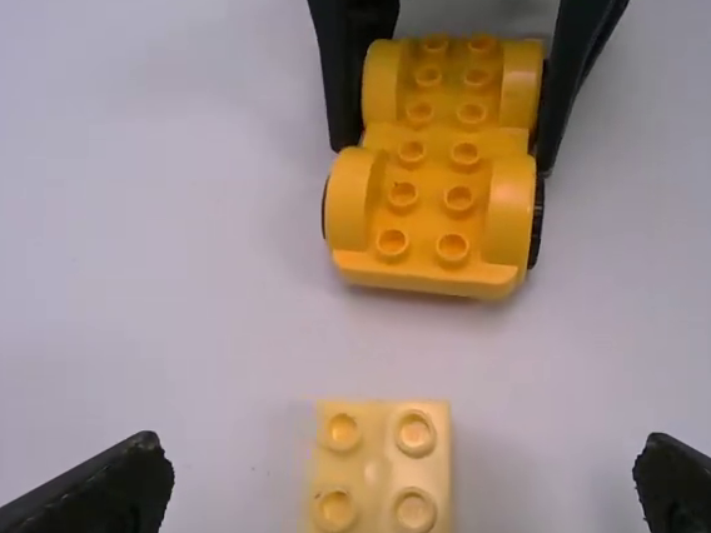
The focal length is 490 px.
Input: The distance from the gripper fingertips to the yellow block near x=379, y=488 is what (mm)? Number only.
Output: 14
